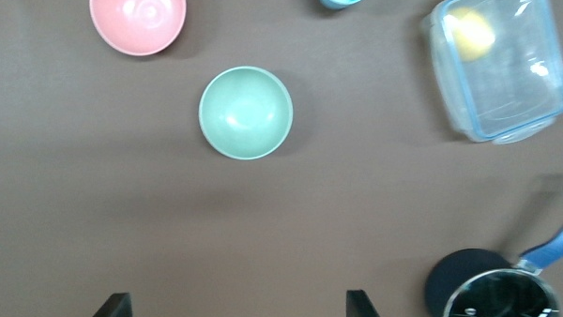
How far should the end effector advance along its axis to be level with the green bowl seen at <245, 113> (mm)? Tell me briefly.
Estimated 425 millimeters.
To line the tool tip up with the green bowl seen at <245, 113>, do you move up or down in the image? Tell me briefly.
Up, in the image.
